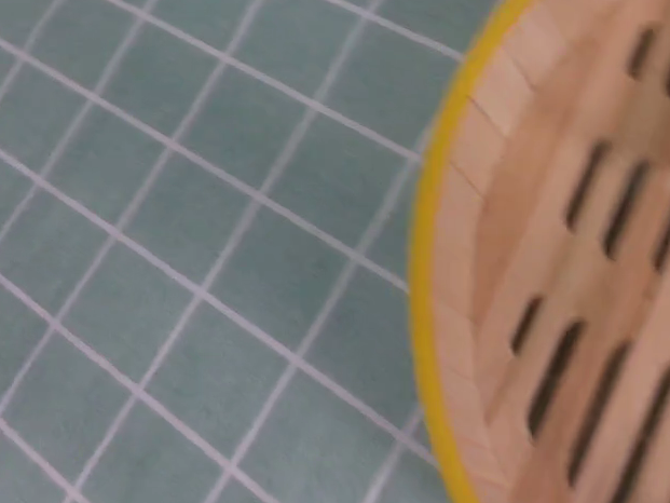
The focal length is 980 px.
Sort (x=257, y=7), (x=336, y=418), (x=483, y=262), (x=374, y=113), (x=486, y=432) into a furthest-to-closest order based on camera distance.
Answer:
(x=257, y=7) > (x=374, y=113) > (x=336, y=418) > (x=483, y=262) > (x=486, y=432)

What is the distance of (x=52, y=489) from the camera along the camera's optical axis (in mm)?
369

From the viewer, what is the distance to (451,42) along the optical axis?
13.79 inches

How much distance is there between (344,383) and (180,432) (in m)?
0.063

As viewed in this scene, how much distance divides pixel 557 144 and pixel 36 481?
8.80 inches

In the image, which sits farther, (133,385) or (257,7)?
(257,7)

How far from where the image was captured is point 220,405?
348 mm

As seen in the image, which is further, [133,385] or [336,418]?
[133,385]

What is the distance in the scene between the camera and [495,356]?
0.271 metres

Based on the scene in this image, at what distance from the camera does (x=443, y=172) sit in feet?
0.861

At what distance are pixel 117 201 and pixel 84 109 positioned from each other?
4.9 cm

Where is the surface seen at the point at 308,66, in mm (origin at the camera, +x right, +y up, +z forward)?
(-10, 71, 377)

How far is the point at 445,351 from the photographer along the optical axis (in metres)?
0.253

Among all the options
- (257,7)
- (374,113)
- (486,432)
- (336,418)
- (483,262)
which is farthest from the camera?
(257,7)

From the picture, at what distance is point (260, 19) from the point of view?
1.295 ft

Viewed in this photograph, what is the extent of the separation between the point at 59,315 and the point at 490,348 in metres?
0.190

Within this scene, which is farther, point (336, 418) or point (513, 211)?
point (336, 418)

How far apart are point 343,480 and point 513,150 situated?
0.118 meters

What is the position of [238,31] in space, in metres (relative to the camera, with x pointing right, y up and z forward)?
(-0.038, 0.088, 0.399)

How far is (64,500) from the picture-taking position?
365 mm

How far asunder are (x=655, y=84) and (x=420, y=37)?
0.104 metres

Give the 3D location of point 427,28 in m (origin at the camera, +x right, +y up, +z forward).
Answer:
(0.034, 0.082, 0.357)

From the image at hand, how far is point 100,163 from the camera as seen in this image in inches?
16.14
